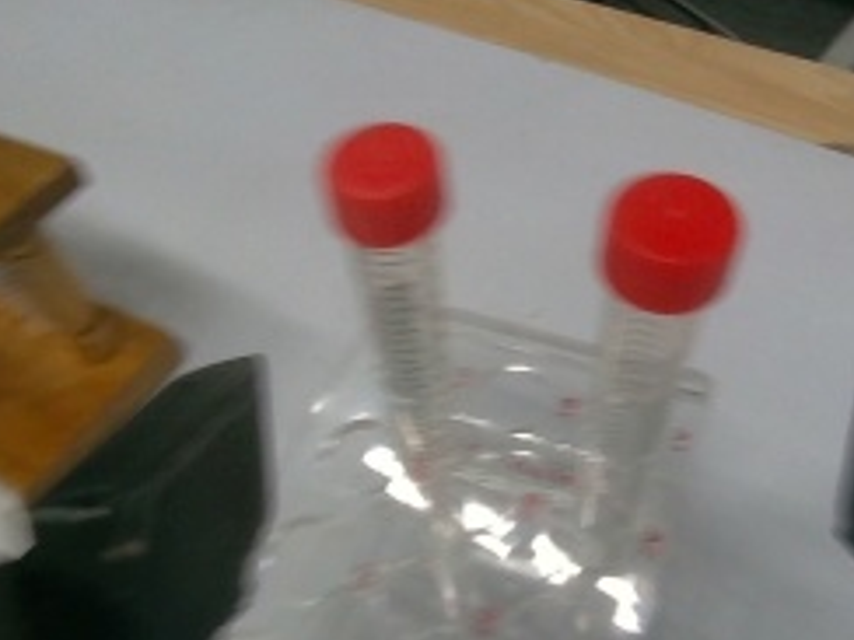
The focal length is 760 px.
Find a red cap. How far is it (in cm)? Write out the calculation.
Pixel: (677, 222)
Opposite edges: (647, 310), (692, 177)
Span in pixels = √((692 − 647)² + (310 − 177)²) = 140 px
Actual span ≈ 2.1 cm
Depth = focal length × actual span / span in pixels = 760 × 2.1 / 140 = 11.4 cm
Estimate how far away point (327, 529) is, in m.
0.224
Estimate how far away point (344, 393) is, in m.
0.255
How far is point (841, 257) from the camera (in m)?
0.282
